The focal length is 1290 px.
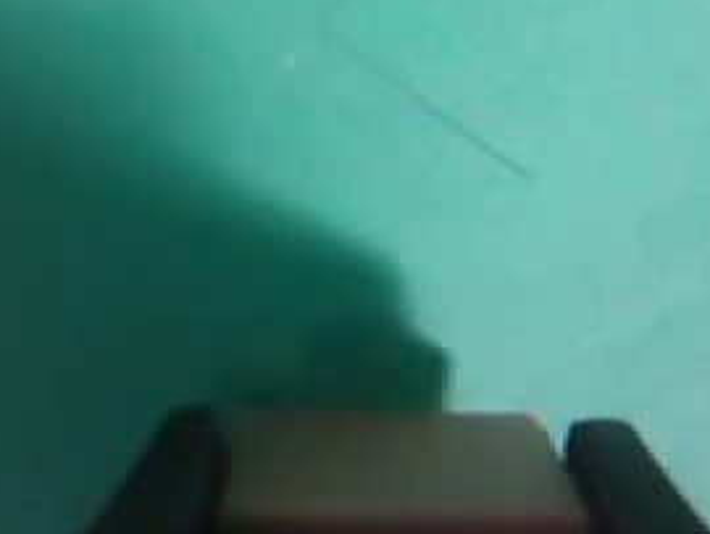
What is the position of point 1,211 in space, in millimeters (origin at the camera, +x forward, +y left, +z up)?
(135, 36, 6)

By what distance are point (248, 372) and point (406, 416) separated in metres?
0.024

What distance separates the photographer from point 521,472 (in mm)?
109

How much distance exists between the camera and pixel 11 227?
5.32 inches

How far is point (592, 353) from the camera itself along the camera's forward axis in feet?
0.475

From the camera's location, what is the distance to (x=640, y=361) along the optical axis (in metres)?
0.145

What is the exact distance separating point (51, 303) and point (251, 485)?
0.139 feet

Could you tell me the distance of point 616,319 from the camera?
0.144 m

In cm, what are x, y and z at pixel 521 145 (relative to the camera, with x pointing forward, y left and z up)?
(13.8, -1.8, 1.3)

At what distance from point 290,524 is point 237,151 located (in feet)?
0.156

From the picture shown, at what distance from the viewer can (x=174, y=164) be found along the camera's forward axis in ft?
0.443

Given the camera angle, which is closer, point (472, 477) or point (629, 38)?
point (472, 477)

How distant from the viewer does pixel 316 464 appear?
0.111 metres

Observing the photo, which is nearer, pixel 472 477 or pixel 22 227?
pixel 472 477

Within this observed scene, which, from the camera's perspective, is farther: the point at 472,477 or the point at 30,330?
the point at 30,330

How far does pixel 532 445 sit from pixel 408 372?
0.030 meters

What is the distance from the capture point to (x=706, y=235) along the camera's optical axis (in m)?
0.142

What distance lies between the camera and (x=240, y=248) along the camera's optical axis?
138 millimetres

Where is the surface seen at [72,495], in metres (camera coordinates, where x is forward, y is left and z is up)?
(0.144, 0.030, -0.024)

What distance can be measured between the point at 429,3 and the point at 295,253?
0.030 metres
